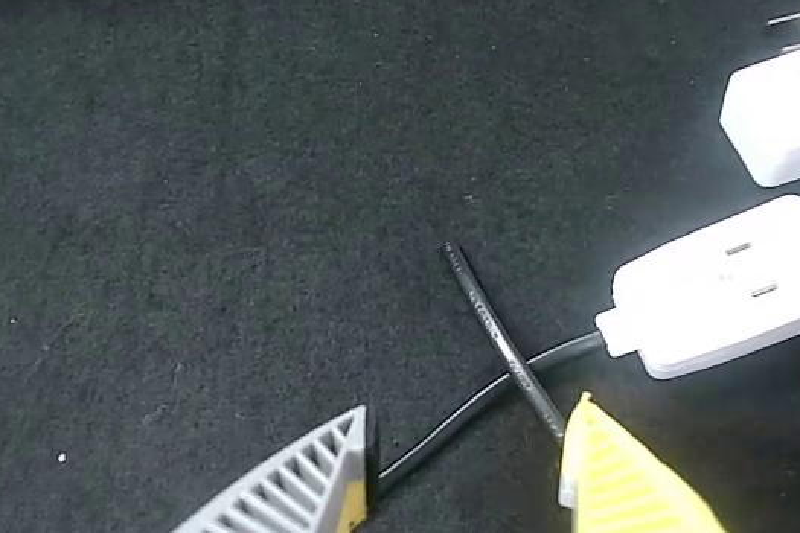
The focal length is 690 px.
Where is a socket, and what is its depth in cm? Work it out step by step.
Position in the image: (736, 288)
Edge pixels: (699, 231), (749, 353)
Apparent size = sqrt((749 - 699)**2 + (353 - 231)**2) = 132 px
Actual size ~ 3.1 cm
Distance from the camera = focal length * actual size / apparent size = 690 * 3.1 / 132 = 16.2 cm
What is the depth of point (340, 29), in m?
0.240
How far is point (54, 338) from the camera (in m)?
0.209
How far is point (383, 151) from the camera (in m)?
0.217
